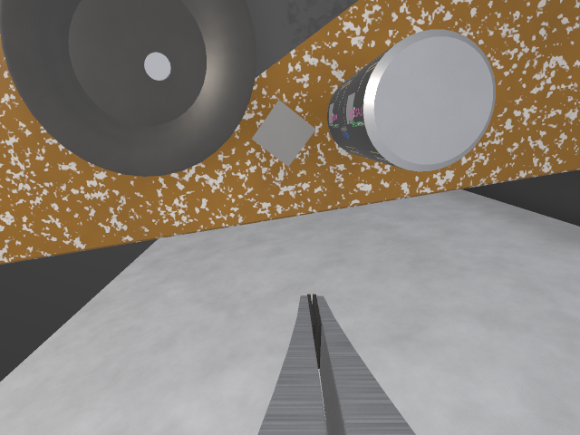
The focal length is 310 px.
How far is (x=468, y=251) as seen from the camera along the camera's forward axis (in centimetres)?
49.8

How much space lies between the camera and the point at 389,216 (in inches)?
28.80

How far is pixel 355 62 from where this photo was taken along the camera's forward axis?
0.832ft

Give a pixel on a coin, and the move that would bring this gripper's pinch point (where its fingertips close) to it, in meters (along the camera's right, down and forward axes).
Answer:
(158,66), offset (-0.112, -0.156, 0.123)

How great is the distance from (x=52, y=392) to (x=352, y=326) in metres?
0.341

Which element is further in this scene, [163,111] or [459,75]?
[163,111]

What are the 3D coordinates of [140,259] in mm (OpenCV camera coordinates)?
(-346, 98, 714)

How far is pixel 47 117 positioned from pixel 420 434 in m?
0.376

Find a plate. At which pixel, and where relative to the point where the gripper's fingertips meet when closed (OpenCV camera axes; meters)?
(112,86), offset (-0.150, -0.142, 0.128)

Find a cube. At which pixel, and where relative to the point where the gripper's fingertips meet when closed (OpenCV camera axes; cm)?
[284,133], offset (-1.3, -10.1, 11.4)

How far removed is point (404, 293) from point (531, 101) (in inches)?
10.05

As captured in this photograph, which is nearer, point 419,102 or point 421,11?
point 419,102

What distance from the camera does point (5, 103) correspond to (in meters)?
0.251

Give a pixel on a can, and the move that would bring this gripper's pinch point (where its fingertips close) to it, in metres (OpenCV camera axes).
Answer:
(416, 102), offset (0.052, -0.092, 0.028)

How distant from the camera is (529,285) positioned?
38.5cm

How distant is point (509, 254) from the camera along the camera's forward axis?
0.469 m

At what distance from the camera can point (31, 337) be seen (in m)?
1.326

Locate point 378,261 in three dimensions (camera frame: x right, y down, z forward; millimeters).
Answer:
(148, 73, 515)

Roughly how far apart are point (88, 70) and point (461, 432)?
1.304 feet

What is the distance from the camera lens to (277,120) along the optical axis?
230 millimetres

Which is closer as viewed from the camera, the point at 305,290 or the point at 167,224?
the point at 167,224
